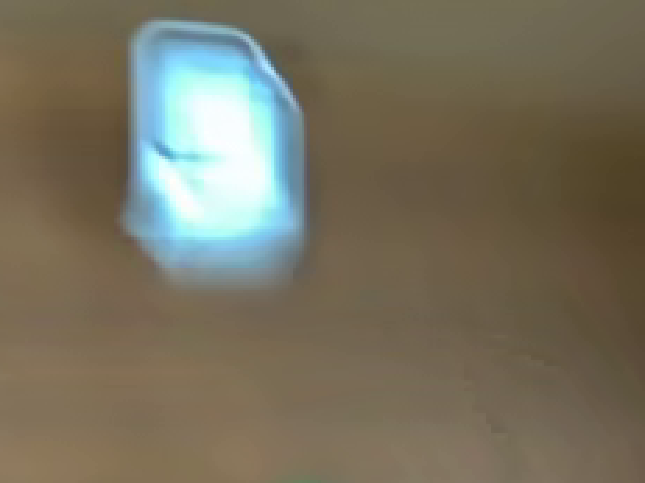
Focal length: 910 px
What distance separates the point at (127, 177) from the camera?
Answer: Its depth is about 638 mm.
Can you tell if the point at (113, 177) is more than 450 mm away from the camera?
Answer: yes
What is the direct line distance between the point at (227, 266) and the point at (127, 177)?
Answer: Around 100 mm.
